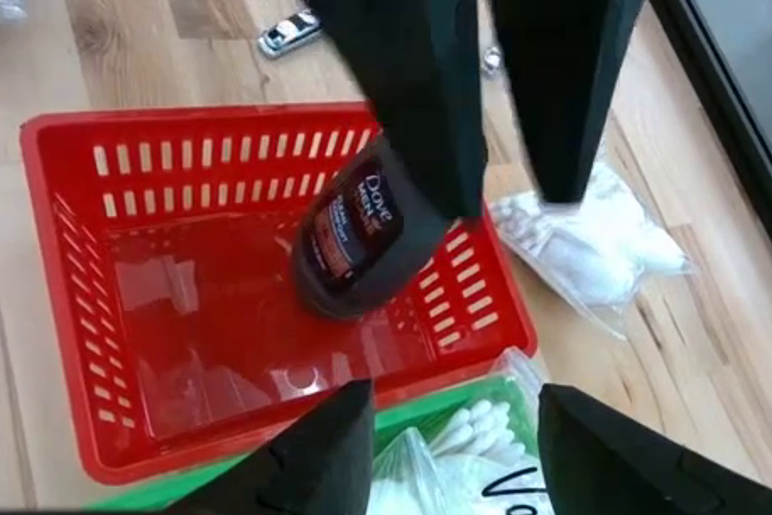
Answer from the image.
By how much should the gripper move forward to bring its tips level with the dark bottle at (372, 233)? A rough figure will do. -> 7 centimetres
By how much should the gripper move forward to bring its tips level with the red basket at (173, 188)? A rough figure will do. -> 12 centimetres
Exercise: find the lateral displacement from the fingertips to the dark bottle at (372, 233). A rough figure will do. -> left by 2 centimetres
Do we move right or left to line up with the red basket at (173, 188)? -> left
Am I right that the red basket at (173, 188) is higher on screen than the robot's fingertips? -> yes
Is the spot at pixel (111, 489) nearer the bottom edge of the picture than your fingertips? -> yes
